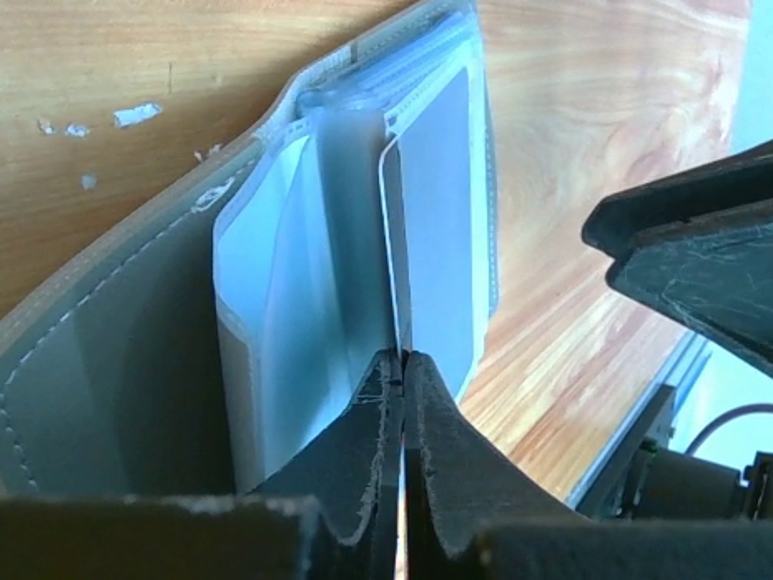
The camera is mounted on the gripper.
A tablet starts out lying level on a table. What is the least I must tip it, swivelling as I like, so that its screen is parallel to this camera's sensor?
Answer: ~58 deg
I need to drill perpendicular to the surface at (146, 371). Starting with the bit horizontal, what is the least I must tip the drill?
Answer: ~88 deg
